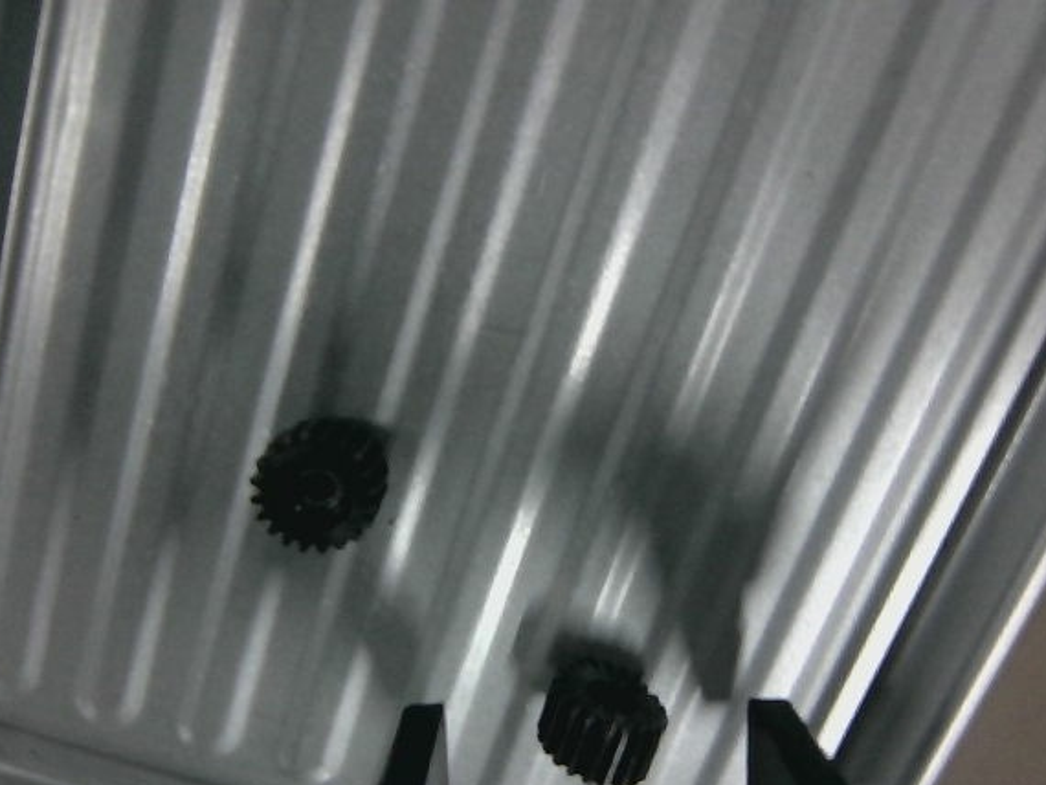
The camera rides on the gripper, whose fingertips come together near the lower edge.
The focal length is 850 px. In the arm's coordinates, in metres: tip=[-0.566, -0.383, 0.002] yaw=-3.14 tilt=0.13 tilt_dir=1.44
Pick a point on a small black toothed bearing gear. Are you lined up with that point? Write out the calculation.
Small black toothed bearing gear: at (318, 481)
Where the gripper would land: (596, 753)
Error right in the image ≈ -0.047 m
Error up in the image ≈ 0.055 m
Image right, in the arm's axes = (cos(yaw), sin(yaw)) = (cos(-3.14), sin(-3.14)) = (-1.000, -0.002)
Image up, in the arm's axes = (-sin(yaw), cos(yaw)) = (0.002, -1.000)
Move = error right × image right + error up × image up = -0.047 × (-1.000, -0.002) + 0.055 × (0.002, -1.000) = (0.047, -0.055) m
Target = tip + move = (-0.566, -0.383) + (0.047, -0.055) = (-0.519, -0.438) m
Distance to move = √(0.047² + (-0.055)²) = 0.072 m
Lined up (within 0.02 m)? 0.072 ≥ 0.02, so no
